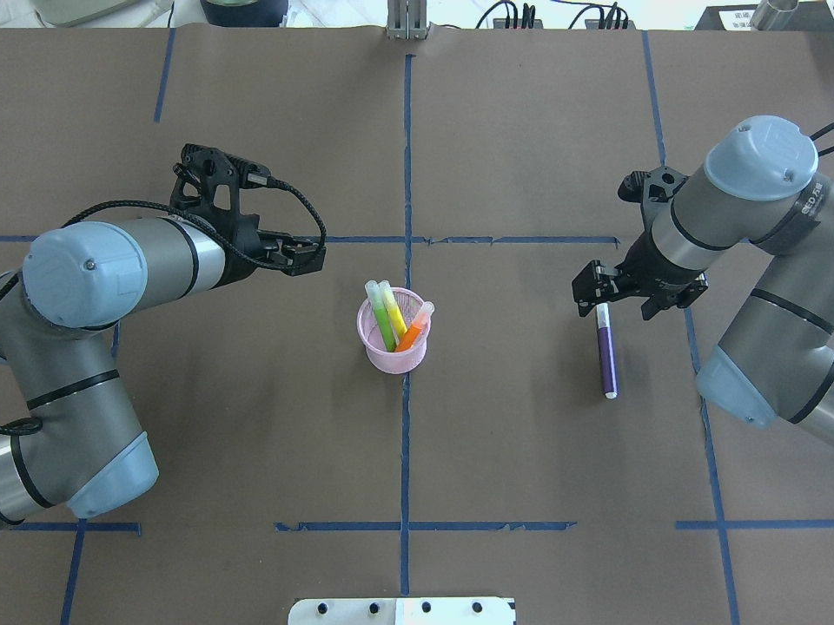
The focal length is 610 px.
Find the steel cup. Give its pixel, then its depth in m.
(770, 15), 1.074 m
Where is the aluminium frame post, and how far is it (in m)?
(407, 19), 0.994 m
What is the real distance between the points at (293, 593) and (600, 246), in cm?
62.6
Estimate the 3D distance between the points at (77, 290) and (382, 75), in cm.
70.5
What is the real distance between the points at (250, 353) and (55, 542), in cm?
32.2
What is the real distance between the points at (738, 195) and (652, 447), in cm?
39.1
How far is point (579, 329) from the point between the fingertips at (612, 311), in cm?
7.3
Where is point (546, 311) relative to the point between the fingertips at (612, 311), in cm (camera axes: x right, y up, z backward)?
-7.3, 0.0, -6.7
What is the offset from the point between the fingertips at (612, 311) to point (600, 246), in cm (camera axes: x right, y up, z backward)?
1.5, 9.6, -10.5
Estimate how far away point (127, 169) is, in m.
0.934
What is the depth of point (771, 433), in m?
0.799
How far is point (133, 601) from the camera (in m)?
0.723
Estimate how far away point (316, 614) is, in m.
0.707
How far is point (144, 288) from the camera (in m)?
0.480
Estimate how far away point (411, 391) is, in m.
0.818
